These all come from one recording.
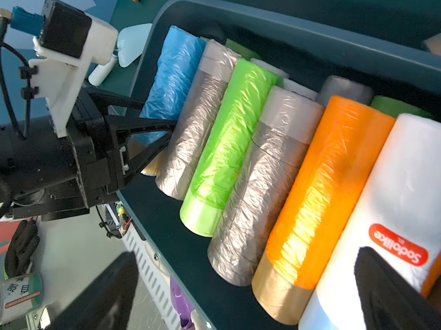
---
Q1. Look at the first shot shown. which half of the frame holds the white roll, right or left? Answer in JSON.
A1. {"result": "right"}

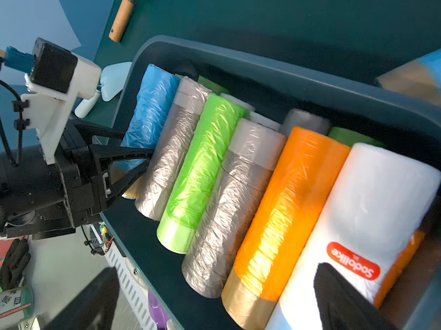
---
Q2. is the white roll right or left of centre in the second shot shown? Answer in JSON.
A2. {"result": "right"}

